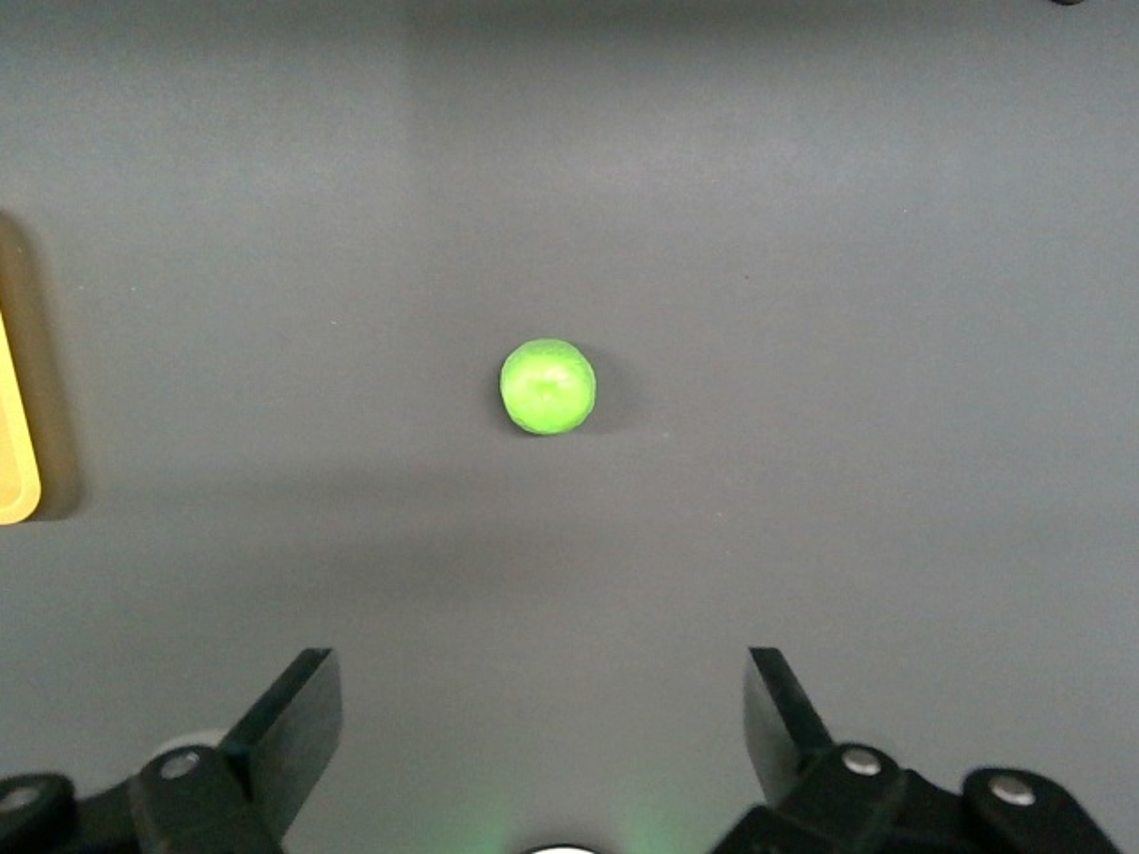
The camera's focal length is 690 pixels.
How many mm is the apple from the camera along each axis? The axes are x right, y down, z forward; give signed x, y, z.
(-19, -31, 516)
